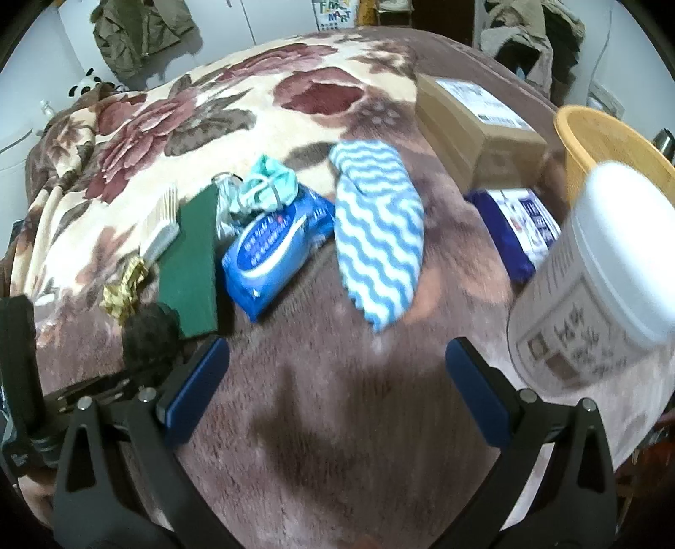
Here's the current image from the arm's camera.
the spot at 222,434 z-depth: 6.1 in
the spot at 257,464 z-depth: 5.5 in
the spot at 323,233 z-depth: 8.2 in
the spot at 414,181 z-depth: 9.5 in
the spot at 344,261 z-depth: 7.4 in
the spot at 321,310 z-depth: 7.9 in
